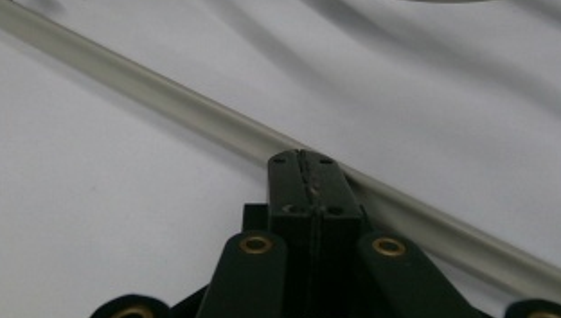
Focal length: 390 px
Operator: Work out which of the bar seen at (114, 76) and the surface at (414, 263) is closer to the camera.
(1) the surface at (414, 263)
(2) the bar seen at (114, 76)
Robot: (1)
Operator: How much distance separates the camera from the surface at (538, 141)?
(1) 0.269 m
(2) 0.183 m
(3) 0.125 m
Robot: (3)
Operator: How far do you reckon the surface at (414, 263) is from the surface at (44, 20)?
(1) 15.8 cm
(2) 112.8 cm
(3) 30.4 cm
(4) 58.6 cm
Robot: (1)
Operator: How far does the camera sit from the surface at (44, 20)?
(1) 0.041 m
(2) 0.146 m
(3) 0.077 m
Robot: (2)
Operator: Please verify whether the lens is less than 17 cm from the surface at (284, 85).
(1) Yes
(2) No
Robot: (1)
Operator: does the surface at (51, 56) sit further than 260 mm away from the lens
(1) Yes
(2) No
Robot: (2)
